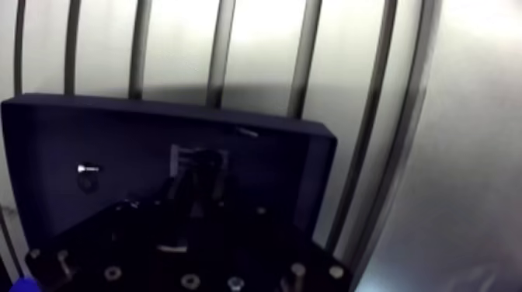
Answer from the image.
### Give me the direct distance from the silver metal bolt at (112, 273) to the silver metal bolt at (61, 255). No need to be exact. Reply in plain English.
~3 cm

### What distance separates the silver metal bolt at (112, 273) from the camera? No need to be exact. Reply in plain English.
Close to 8 cm.

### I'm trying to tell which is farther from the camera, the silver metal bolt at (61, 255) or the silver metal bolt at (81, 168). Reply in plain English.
I think the silver metal bolt at (81, 168).

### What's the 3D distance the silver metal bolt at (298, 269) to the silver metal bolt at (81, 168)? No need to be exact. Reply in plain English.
~16 cm

